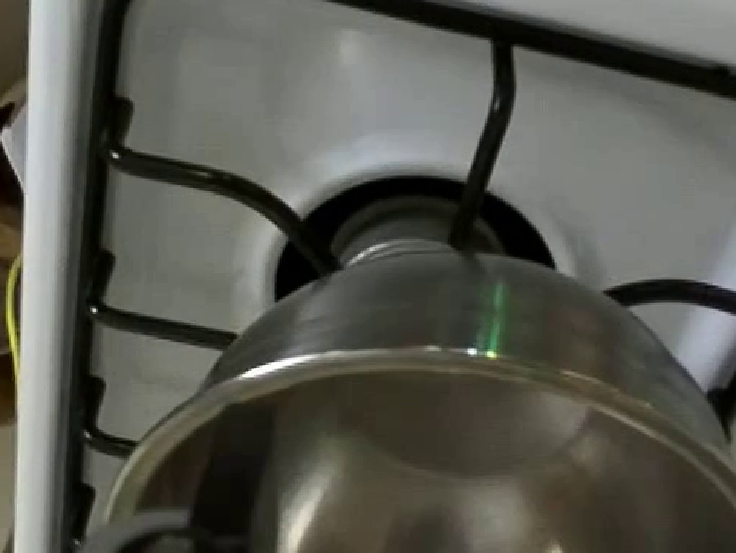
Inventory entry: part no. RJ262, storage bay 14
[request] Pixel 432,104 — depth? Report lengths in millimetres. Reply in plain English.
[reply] Relative to the camera, pixel 432,104 sits at a depth of 344 mm.
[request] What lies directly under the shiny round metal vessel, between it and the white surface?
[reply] black metal grate
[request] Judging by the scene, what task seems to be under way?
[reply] A metal pot or bowl seems to be being placed on or lifted off a stove.
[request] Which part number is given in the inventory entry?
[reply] RJ262
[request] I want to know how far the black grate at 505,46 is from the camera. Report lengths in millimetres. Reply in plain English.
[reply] Judging by eye, the black grate at 505,46 is 320 mm from the camera.
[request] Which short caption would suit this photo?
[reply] A shiny metal pot or bowl over a burner on a white gas stove.
